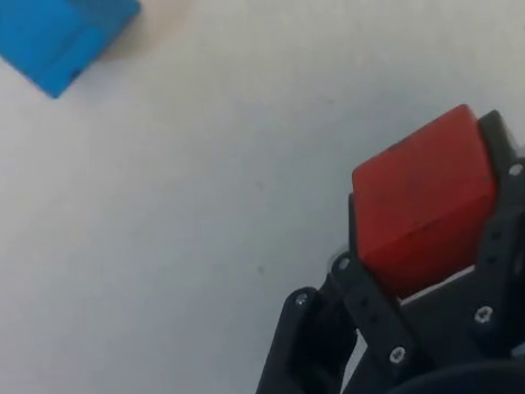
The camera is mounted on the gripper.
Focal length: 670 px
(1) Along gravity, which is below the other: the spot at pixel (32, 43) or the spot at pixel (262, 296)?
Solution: spot at pixel (262, 296)
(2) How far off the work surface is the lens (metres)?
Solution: 0.356
